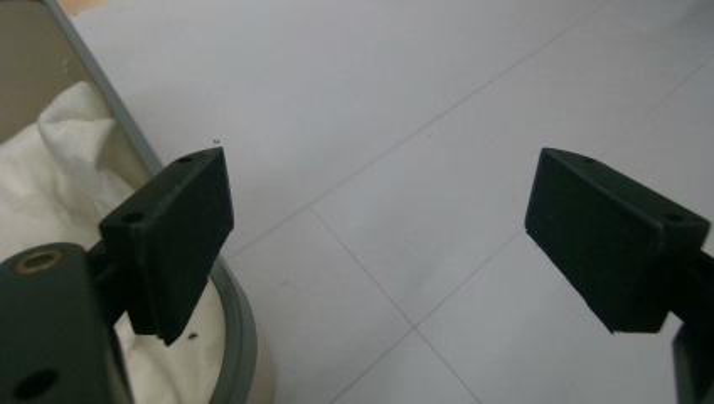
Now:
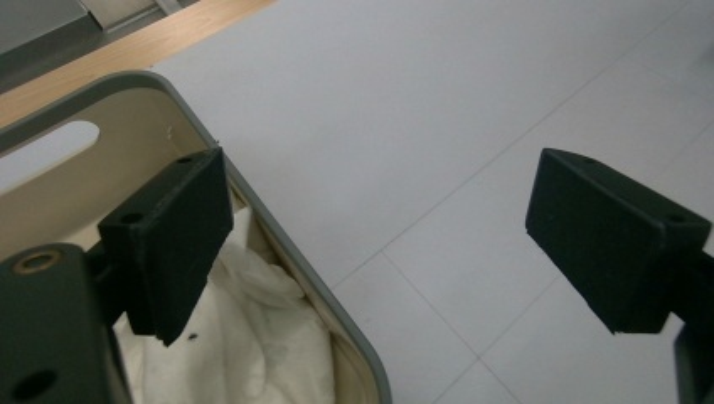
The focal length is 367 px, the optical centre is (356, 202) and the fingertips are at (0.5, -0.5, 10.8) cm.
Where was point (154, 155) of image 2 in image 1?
[51, 91]
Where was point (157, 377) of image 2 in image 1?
out of view
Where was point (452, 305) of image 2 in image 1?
[387, 267]
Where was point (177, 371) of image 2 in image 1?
out of view
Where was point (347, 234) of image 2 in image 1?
[271, 187]
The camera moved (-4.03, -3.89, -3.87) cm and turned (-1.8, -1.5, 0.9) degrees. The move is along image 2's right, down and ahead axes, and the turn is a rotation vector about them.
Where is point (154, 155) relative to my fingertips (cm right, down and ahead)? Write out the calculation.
Same point in image 1: (51, 91)
Lens distortion: small
Corrected for the turn = (51, 91) rotated by (1.8, 1.5, -0.9) degrees = (62, 85)
Shift in x = 62 - 154 = -92 px
Pixels from centre = 62 - 356 = -294 px
Depth = (focal length * move right - pixels from centre * move ahead) / shift = (367 * (-4.03) - (-294) * (-3.87)) / (-92) = (-1479.01 - 1137.78) / (-92) = -2616.79 / (-92) = 28.4 cm
Right of the camera: about -15.8 cm
Down from the camera: about -3.7 cm
Offset = (right, down, depth) - fingertips = (-15.8, -3.7, 28.4) - (0.5, -0.5, 10.8) = (-16.3, -3.2, 17.6) cm
Would the fingertips close on that exact spot? no
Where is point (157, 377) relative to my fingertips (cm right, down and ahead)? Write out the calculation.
Same point in image 1: out of view, so can't triangulate
Depth: about 17.5 cm
Right of the camera: about -9.6 cm
Down from the camera: about 8.5 cm
Offset = (right, down, depth) - fingertips = (-9.6, 8.5, 17.5) - (0.5, -0.5, 10.8) = (-10.1, 9.0, 6.7) cm
Would the fingertips close on that exact spot? no
